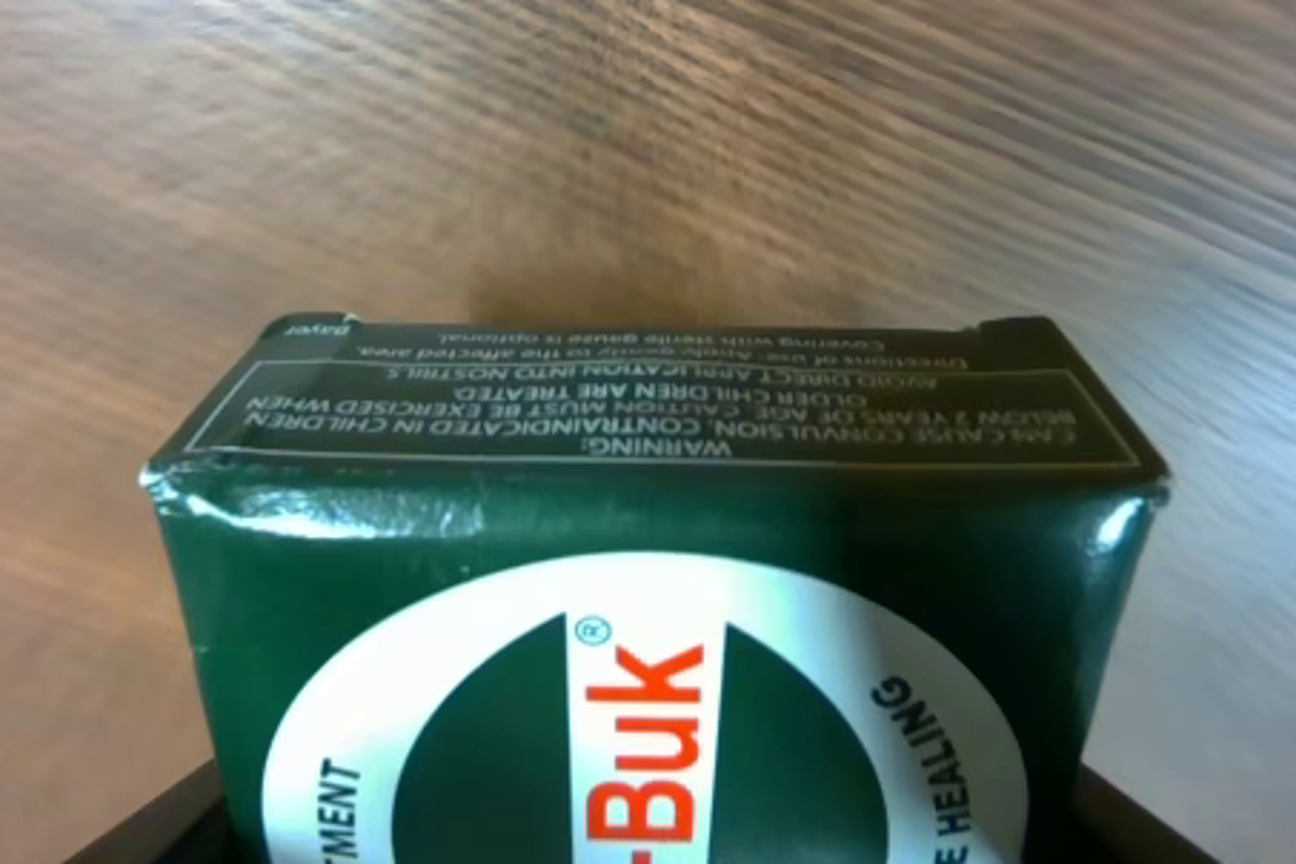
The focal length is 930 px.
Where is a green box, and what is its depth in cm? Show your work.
Position in the image: (656, 593)
Edges: (187, 620), (1117, 620)
Apparent span = 1117 - 187 = 930 px
Real span ≈ 6.1 cm
Depth = focal length · real span / apparent span = 930 · 6.1 / 930 = 6.1 cm
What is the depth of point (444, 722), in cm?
6.3
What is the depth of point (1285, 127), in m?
0.10
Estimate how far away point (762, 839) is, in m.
0.07
